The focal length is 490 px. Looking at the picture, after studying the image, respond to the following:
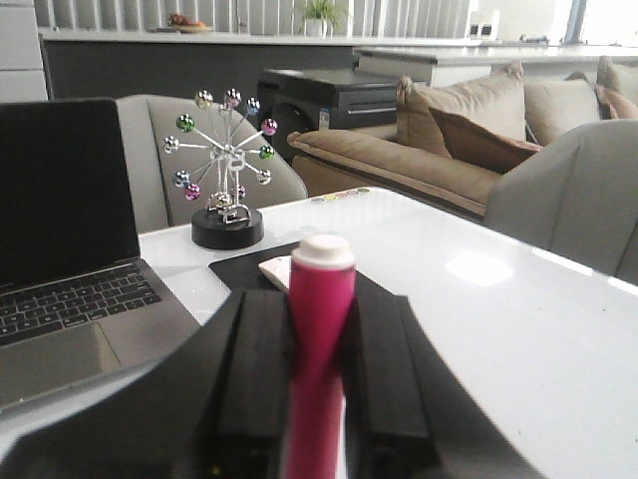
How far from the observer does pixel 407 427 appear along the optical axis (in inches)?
2.84

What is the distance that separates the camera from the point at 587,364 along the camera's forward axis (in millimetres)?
492

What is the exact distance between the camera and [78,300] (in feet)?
1.752

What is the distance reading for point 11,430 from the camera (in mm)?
379

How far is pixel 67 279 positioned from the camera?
22.65 inches

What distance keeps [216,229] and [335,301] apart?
597 mm

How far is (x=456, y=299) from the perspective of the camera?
59.8 cm

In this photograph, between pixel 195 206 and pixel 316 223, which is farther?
pixel 195 206

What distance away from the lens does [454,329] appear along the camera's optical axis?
1.762 feet

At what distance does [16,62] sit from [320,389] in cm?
305.4

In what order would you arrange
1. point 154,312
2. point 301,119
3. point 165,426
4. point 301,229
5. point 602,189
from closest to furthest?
point 165,426 < point 154,312 < point 301,229 < point 602,189 < point 301,119

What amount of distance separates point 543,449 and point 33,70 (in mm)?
2970

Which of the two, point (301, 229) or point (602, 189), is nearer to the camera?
point (301, 229)

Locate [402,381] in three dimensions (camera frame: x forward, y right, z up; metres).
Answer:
(0.083, 0.014, -0.028)

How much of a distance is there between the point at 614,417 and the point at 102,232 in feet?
1.878

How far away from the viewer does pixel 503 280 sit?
2.129 feet

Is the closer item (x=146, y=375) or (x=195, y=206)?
(x=146, y=375)

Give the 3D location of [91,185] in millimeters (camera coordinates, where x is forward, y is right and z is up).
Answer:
(583, -271, 38)

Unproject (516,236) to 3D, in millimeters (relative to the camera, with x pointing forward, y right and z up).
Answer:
(966, 387, -37)

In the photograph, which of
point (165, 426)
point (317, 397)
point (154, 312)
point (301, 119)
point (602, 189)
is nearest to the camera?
point (165, 426)

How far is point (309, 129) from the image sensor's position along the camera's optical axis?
6.613ft

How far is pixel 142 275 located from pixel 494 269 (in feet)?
1.518

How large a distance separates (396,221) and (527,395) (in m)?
0.414
